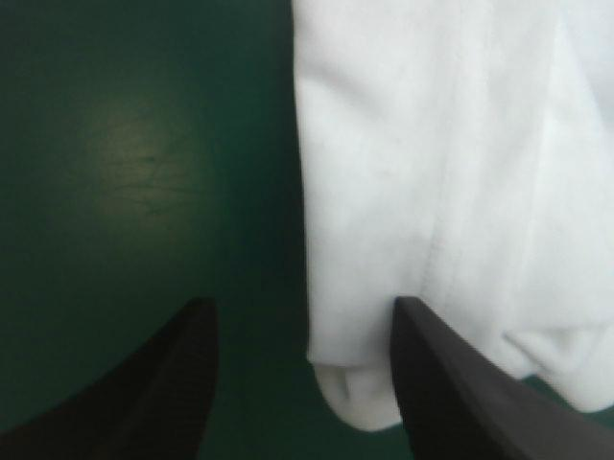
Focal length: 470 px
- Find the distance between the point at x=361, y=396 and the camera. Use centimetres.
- ~14.2 centimetres.
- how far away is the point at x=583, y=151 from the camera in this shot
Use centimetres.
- ~13.1 centimetres.
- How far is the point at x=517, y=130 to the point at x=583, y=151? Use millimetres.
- ~20 millimetres.
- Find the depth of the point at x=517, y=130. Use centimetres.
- ~12.9 centimetres.
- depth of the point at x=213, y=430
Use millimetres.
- ~176 millimetres.
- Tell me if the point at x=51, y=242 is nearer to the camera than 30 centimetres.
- Yes.
